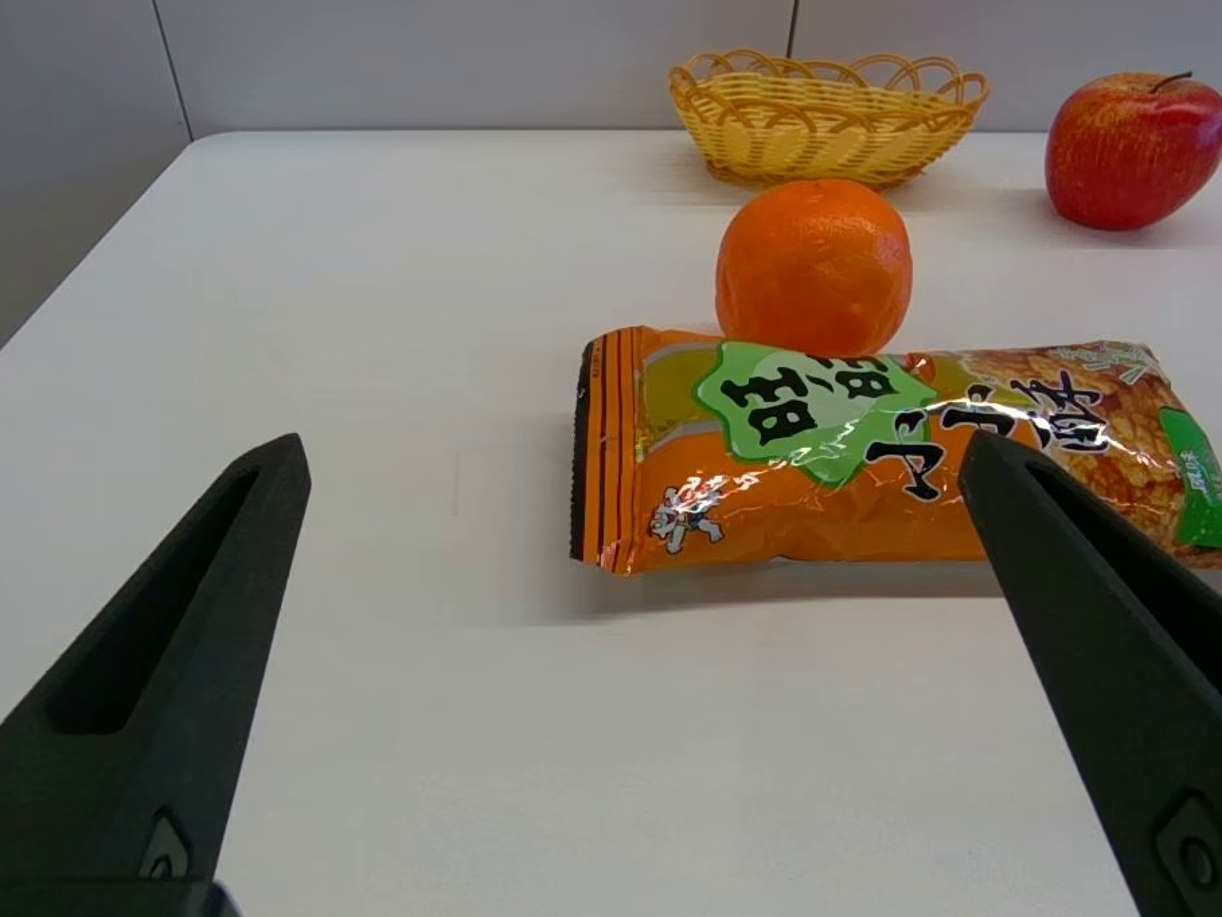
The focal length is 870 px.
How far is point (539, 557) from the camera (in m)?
0.28
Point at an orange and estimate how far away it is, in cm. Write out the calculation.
Location: (815, 266)
Endpoints: (716, 261), (912, 272)
Size in the image = √((912 − 716)² + (272 − 261)²) = 196 px
Physical size ≈ 7.3 cm
Distance = focal length × physical size / size in the image = 870 × 7.3 / 196 = 32.4 cm
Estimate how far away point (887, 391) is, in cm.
26.9
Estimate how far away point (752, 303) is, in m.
0.33
